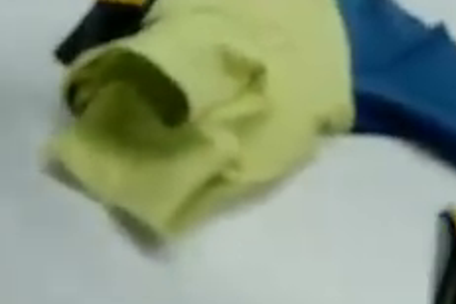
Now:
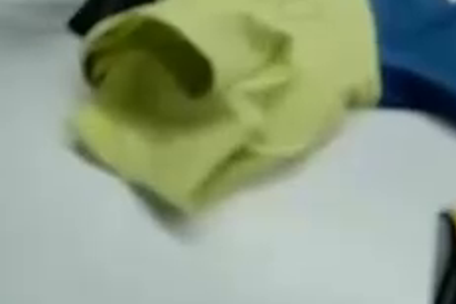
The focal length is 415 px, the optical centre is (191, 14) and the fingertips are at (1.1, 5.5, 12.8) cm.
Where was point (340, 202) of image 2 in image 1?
[314, 225]
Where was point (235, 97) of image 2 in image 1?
[211, 126]
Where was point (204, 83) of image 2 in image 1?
[180, 114]
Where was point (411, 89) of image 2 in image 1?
[384, 115]
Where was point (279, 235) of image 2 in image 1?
[254, 258]
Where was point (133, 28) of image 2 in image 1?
[112, 60]
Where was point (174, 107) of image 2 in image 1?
[152, 136]
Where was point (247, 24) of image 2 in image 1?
[223, 55]
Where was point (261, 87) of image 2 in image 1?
[236, 116]
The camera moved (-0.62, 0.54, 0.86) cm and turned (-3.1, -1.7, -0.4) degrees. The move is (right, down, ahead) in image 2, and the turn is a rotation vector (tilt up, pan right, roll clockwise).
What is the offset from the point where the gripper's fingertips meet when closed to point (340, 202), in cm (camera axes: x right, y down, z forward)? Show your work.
Same point in image 1: (314, 225)
Lens distortion: too large to triangulate
Depth by eye ≈ 17.7 cm
Right of the camera ≈ 7.2 cm
Down from the camera ≈ 9.1 cm
From the fingertips = (right, down, depth) − fingertips = (7.2, 9.1, 17.7) − (1.1, 5.5, 12.8) = (6.1, 3.6, 4.9) cm
Between the fingers? no
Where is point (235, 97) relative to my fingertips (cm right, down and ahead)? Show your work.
Same point in image 1: (211, 126)
Lens distortion: small
Without the rotation = (211, 126) rotated by (3.1, 1.7, 0.4) degrees = (222, 103)
Shift in x = 222 − 235 = -13 px
Pixels from centre = 222 − 191 = 31 px
Depth = (focal length × move right − pixels from centre × move ahead) / shift = (415 × (-0.62) − 31 × 0.86) / (-13) = (-257.3 − 26.66) / (-13) = -283.96 / (-13) = 21.8 cm
Right of the camera = (x − centre x) × depth / focal length = (235 − 191) × 21.8 / 415 = 2.3 cm
Down from the camera = (y − centre y) × depth / focal length = (97 − 14) × 21.8 / 415 = 4.4 cm
From the fingertips = (right, down, depth) − fingertips = (2.3, 4.4, 21.8) − (1.1, 5.5, 12.8) = (1.2, -1.1, 9.0) cm
Between the fingers? no
